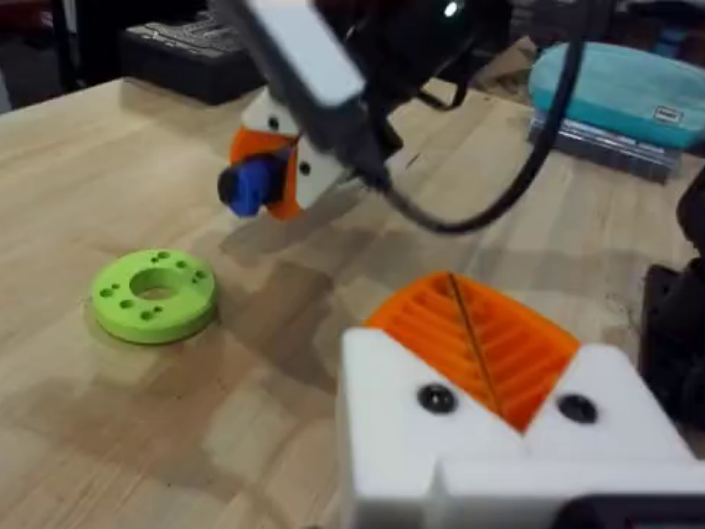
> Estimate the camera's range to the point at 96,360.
34.4 cm
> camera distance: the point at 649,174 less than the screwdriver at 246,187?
no
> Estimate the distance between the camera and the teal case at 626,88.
74.7 cm
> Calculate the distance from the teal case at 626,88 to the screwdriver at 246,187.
60.1 cm
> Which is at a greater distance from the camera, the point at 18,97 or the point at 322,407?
the point at 18,97
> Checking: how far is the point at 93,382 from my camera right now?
33.0 cm
